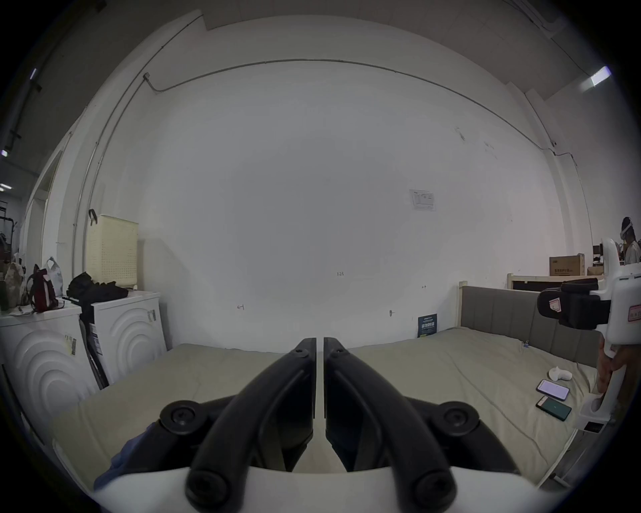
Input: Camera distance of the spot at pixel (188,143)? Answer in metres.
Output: ~1.14 meters
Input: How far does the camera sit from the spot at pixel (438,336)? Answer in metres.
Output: ~1.05 meters
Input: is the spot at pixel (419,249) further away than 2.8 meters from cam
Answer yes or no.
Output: No
